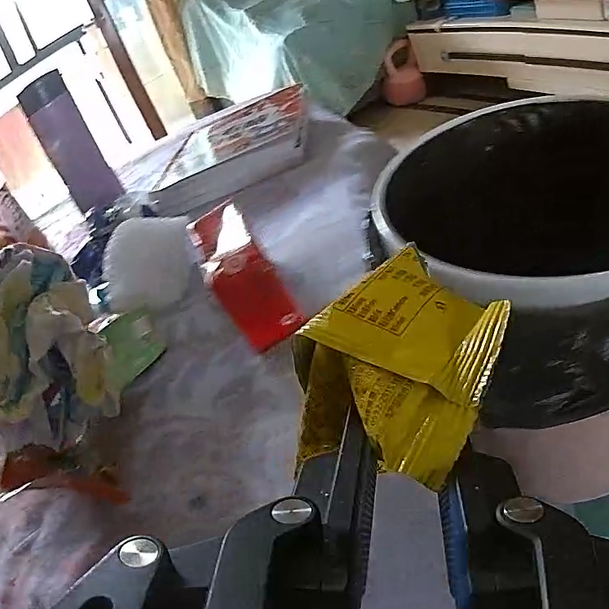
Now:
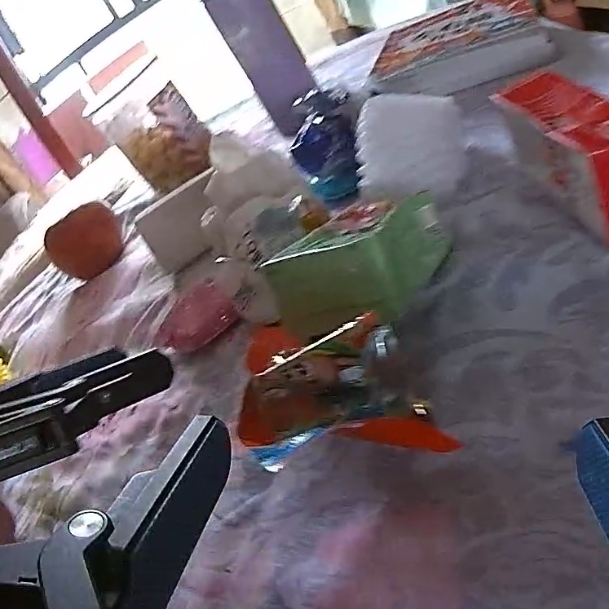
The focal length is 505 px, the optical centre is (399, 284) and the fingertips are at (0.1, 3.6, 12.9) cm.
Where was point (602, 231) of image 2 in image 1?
[248, 340]
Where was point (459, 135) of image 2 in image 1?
[186, 254]
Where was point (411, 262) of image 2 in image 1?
[119, 366]
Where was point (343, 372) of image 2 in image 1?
[54, 448]
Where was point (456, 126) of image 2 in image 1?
[184, 247]
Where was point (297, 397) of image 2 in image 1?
[36, 460]
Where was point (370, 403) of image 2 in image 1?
[79, 466]
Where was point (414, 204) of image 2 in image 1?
[130, 318]
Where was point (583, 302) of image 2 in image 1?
[233, 395]
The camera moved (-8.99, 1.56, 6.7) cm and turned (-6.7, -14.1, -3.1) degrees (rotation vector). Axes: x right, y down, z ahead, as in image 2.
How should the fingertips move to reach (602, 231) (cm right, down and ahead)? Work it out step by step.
In image 1: (248, 340)
Lens distortion: too large to triangulate
Estimated depth ≈ 17.8 cm
Right of the camera ≈ 7.7 cm
Down from the camera ≈ -2.0 cm
Offset = (right, down, depth) − fingertips = (7.7, -2.0, 17.8) − (0.1, 3.6, 12.9) = (7.6, -5.6, 4.9) cm
Is that point where the fingertips would close? no
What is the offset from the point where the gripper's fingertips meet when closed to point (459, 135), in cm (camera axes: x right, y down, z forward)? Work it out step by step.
In image 1: (186, 254)
Lens distortion: too large to triangulate
Estimated depth ≈ 26.8 cm
Right of the camera ≈ 3.3 cm
Down from the camera ≈ -8.2 cm
Offset = (right, down, depth) − fingertips = (3.3, -8.2, 26.8) − (0.1, 3.6, 12.9) = (3.2, -11.8, 13.9) cm
Is that point where the fingertips would close? no
